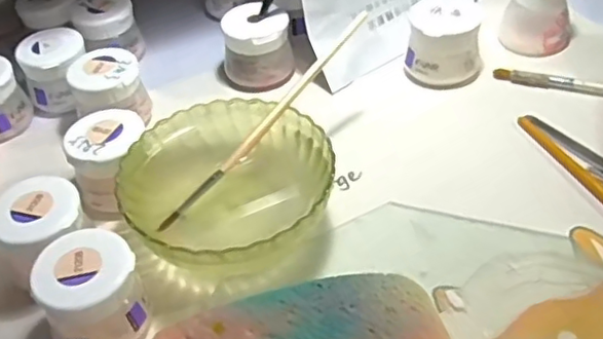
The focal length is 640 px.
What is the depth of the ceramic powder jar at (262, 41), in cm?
48.7
